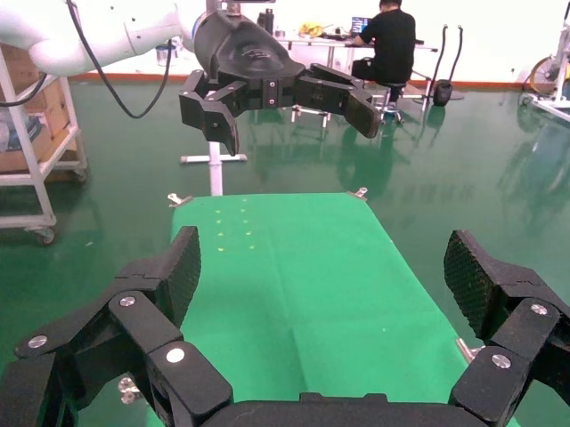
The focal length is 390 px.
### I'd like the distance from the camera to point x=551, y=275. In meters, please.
Roughly 2.013 m.

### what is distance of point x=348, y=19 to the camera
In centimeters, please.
I'd say 403.7 cm.

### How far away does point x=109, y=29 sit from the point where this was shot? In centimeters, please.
I'd estimate 52.2 cm.

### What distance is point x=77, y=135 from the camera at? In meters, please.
Maybe 2.288 m.

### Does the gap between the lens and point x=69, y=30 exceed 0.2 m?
yes

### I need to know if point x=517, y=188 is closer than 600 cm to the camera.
yes

